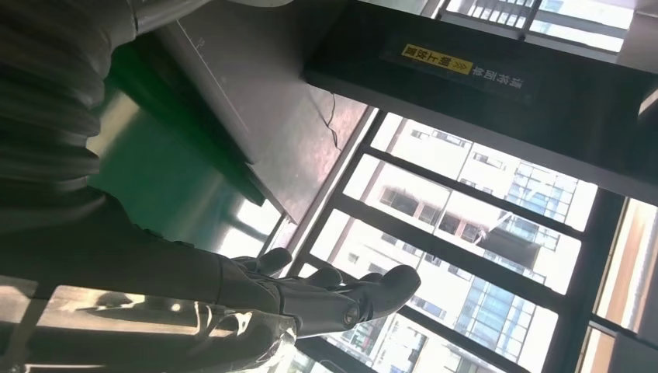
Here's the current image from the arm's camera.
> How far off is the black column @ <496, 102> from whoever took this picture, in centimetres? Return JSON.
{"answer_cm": 35.0}
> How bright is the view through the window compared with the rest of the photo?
Very bright and partly washed out.
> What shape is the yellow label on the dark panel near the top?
It is a long, thin rectangle.
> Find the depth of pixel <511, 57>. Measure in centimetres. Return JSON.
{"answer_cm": 36.6}
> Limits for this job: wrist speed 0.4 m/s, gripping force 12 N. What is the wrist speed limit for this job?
The wrist speed limit is 0.4 m/s.
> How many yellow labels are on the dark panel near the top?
Just one.
